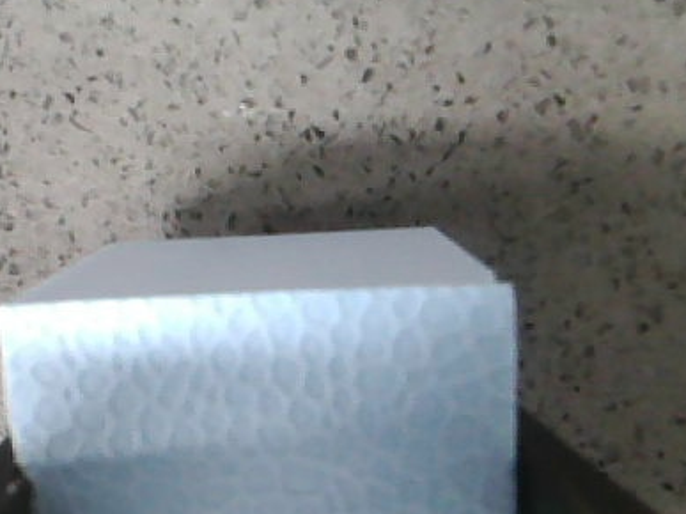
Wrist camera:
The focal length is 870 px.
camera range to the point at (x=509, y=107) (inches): 7
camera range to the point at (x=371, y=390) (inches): 4
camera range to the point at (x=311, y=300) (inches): 4
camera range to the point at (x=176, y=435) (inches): 4
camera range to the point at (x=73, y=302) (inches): 4
